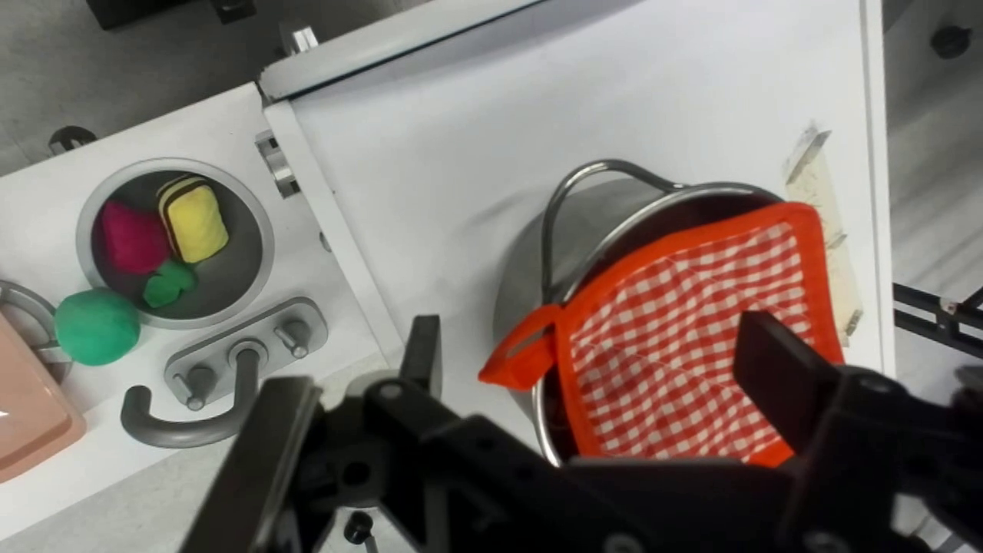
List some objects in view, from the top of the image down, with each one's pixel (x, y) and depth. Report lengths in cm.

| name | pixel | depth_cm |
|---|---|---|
| yellow plush toy | [189, 209] | 52.5 |
| metal pot | [577, 236] | 19.0 |
| pink plush toy | [137, 242] | 52.5 |
| small green plush toy | [172, 279] | 56.2 |
| green plush ball | [94, 327] | 48.2 |
| red checkered pot holder | [643, 353] | 19.2 |

